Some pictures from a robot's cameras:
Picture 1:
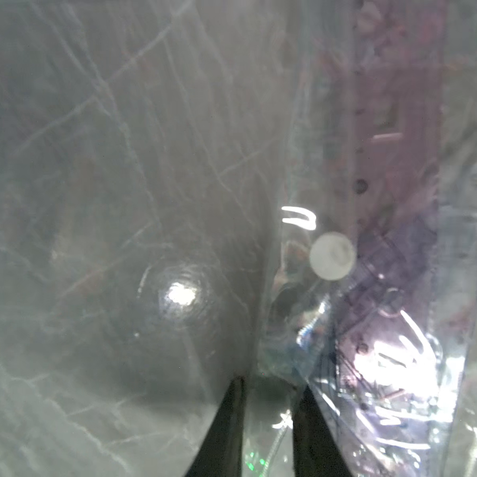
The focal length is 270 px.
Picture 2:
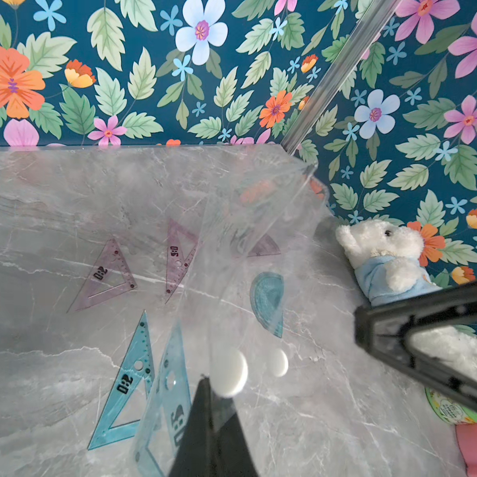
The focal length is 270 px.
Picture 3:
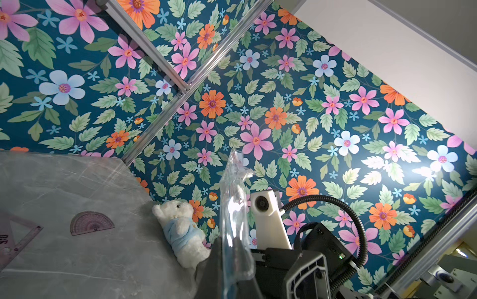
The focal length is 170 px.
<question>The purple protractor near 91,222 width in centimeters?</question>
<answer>~5.3 cm</answer>
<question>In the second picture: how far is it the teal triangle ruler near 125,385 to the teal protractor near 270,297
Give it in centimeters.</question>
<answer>~23.0 cm</answer>
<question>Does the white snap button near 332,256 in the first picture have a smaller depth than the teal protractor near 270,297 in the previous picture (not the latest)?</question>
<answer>Yes</answer>
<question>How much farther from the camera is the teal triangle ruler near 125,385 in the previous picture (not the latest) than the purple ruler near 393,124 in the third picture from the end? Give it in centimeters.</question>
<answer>19.9 cm</answer>
